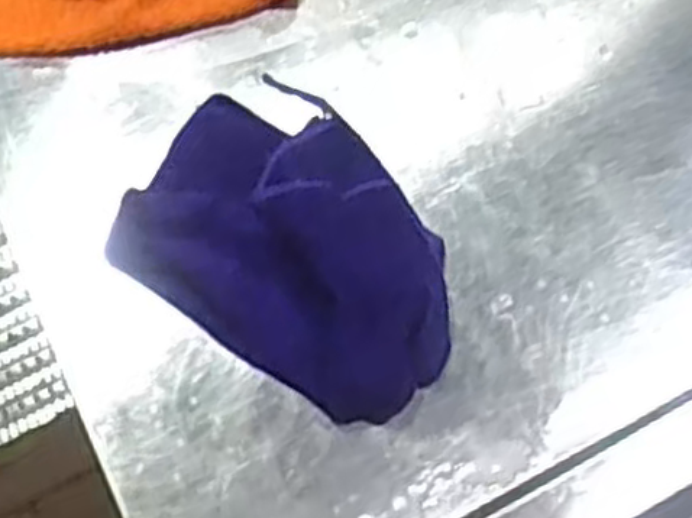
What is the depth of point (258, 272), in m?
0.557
